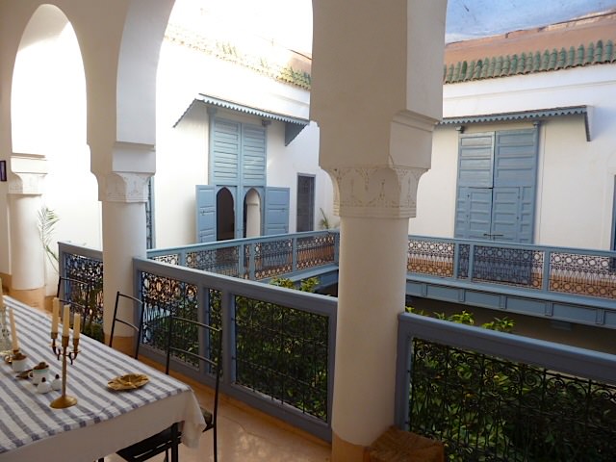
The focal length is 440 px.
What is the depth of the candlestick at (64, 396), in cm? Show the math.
Edge pixels: (68, 336), (55, 409)
Actual size ≈ 28.9 cm
Apparent size = √((68 - 55)² + (409 - 336)²) = 74 px
Distance from the camera = focal length × actual size / apparent size = 440 × 28.9 / 74 = 171.8 cm
